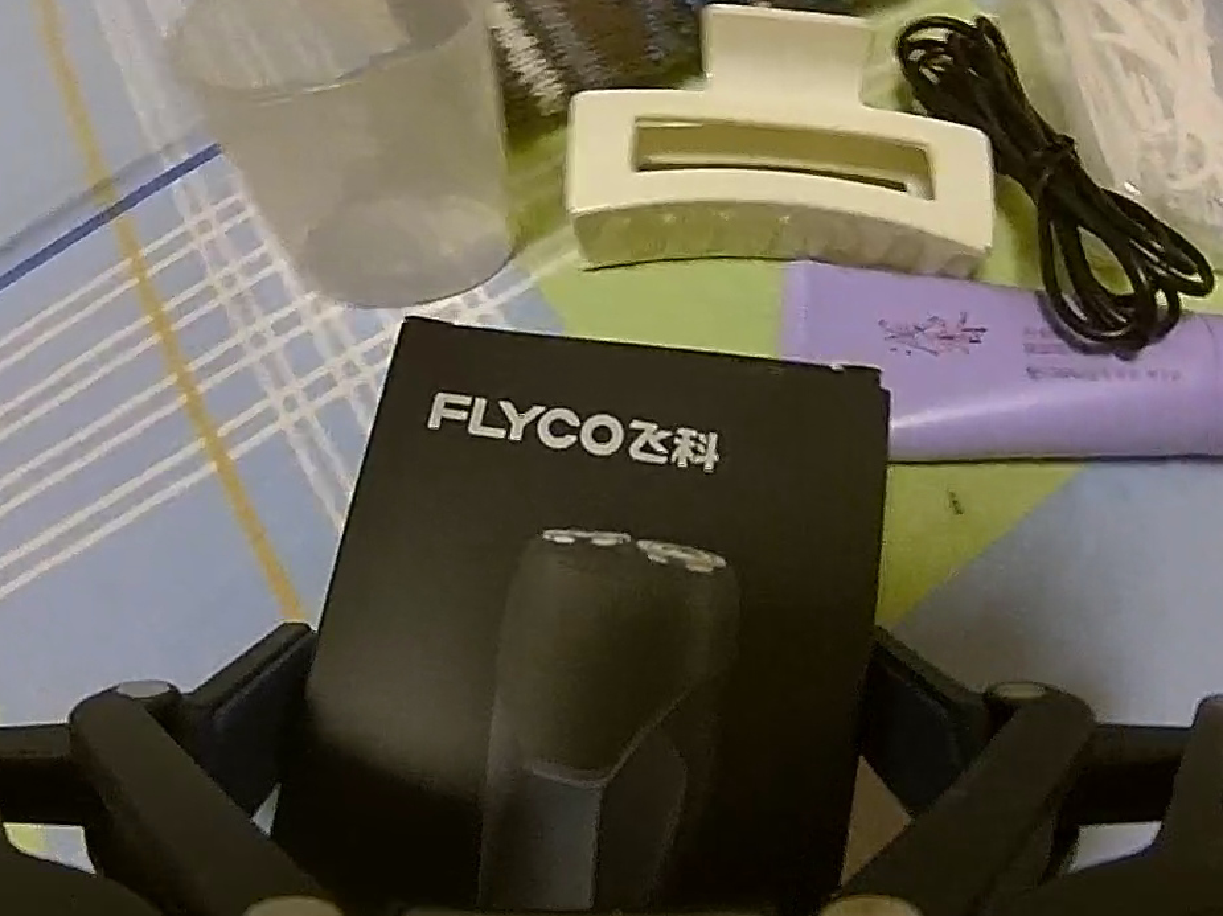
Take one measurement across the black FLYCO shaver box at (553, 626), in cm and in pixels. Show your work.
Real size ~ 7.2 cm
Edges: (327, 600), (866, 662)
Size in the image = sqrt((866 - 327)**2 + (662 - 600)**2) = 543 px
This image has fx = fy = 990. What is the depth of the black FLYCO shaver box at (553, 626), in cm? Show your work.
Distance = focal length * real size / size in the image = 990 * 7.2 / 543 = 13.1 cm
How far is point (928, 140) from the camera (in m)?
0.187
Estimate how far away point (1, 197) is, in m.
0.219
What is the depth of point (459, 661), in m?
0.125
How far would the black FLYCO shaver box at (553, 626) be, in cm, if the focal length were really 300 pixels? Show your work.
Distance = focal length * real size / size in the image = 300 * 7.2 / 543 = 4.0 cm
